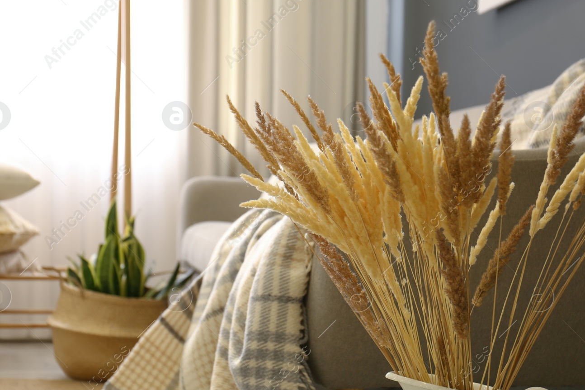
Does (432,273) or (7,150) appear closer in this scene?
(432,273)

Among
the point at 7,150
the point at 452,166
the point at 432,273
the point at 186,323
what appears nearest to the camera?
the point at 452,166

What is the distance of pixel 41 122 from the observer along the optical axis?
250 cm

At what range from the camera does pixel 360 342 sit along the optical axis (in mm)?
844

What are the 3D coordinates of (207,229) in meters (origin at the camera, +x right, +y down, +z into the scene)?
(-0.27, 0.11, 1.87)

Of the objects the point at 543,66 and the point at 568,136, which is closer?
the point at 568,136

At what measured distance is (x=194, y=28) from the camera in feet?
9.13

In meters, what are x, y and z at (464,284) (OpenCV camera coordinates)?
(0.10, 0.05, 0.37)

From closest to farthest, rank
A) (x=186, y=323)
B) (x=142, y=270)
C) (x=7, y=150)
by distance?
(x=186, y=323) → (x=142, y=270) → (x=7, y=150)

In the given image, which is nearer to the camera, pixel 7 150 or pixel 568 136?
pixel 568 136

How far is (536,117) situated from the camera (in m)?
1.38

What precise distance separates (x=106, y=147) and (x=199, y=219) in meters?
0.63

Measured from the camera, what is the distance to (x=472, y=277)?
833 mm

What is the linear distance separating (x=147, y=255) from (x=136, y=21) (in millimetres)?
1075

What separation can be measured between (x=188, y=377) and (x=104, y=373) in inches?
24.3

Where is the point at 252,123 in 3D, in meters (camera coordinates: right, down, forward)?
(-0.19, -0.33, 2.78)

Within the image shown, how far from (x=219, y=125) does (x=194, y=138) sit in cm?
14

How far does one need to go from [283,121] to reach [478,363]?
207 cm

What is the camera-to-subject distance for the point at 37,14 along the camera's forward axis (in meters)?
2.51

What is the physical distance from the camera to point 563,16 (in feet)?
5.97

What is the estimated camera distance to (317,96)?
2979 millimetres

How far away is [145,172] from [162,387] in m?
1.68

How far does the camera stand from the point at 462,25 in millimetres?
2395
